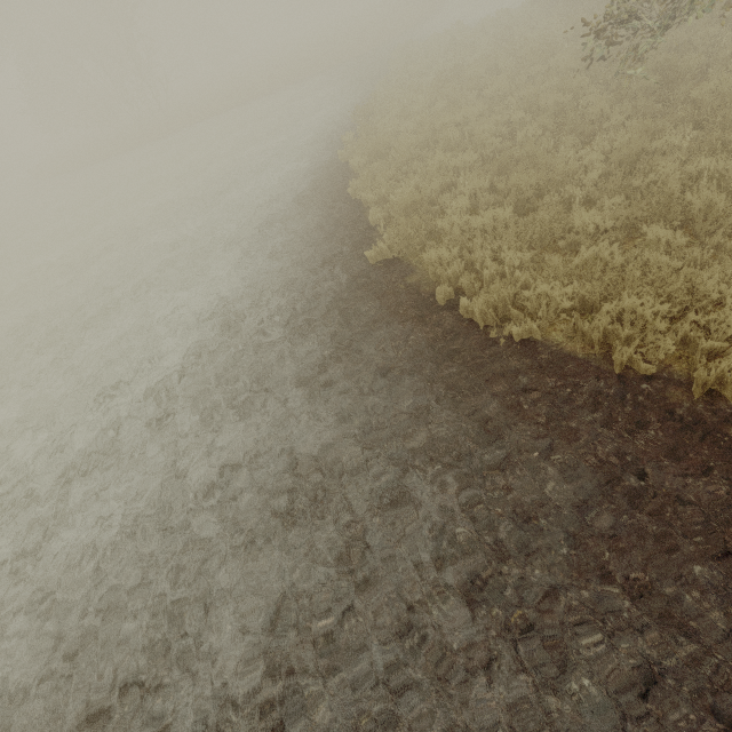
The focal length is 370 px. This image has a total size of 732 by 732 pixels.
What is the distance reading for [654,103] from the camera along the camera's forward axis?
25.3ft

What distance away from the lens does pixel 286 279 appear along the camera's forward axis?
25.3 feet

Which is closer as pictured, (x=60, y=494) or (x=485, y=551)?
(x=485, y=551)

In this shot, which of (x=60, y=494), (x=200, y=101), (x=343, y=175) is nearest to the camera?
(x=60, y=494)

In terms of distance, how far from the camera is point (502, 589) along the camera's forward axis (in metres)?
3.10

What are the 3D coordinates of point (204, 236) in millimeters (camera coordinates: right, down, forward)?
(-4909, -3938, 11102)

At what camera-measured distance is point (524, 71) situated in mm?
10992

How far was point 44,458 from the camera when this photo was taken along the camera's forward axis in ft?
20.5

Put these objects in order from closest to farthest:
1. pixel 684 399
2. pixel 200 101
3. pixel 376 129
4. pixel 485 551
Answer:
pixel 485 551, pixel 684 399, pixel 376 129, pixel 200 101

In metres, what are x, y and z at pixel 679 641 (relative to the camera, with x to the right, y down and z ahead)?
(2.22, 1.94, 2.59)

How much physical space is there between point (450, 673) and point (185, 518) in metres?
3.38

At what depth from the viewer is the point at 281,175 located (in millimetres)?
12703

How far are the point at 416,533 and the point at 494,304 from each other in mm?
3066

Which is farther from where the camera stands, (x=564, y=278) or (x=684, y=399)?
(x=564, y=278)

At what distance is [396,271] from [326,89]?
20469mm

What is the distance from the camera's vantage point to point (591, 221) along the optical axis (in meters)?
5.17

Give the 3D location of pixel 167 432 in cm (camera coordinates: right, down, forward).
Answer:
(-309, 104, 570)

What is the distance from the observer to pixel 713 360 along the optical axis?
11.4 feet

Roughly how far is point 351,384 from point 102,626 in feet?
12.7

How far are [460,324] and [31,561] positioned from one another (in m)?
6.62

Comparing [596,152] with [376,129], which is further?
[376,129]

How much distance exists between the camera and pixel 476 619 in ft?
9.91

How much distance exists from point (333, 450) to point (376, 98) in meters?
14.2
